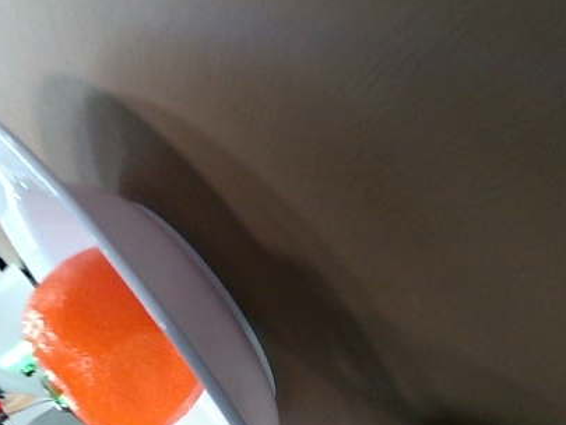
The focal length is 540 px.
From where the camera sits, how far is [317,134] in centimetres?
10.6

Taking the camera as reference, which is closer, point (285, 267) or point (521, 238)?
point (521, 238)

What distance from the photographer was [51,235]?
0.244m

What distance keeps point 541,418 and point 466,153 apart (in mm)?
55

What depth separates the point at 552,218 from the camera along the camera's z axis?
0.076 m

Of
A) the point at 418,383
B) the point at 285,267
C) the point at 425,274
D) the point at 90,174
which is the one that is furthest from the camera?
the point at 90,174

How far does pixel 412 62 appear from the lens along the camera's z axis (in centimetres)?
8.1

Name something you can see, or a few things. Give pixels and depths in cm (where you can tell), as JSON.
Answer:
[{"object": "orange", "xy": [104, 346], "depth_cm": 16.8}, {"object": "plate", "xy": [42, 200]}]

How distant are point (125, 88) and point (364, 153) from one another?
9.4 cm

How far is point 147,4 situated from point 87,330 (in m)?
0.100

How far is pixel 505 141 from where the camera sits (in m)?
0.076

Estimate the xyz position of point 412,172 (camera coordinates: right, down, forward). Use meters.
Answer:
(0.022, -0.007, 0.092)

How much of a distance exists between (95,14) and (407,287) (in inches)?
4.44

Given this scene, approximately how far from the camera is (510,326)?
9.3 centimetres

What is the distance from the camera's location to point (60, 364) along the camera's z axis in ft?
0.565

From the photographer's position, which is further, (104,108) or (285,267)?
(104,108)

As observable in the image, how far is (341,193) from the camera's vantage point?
11.0 centimetres

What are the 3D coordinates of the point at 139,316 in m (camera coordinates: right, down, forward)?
(-0.046, 0.033, 0.170)
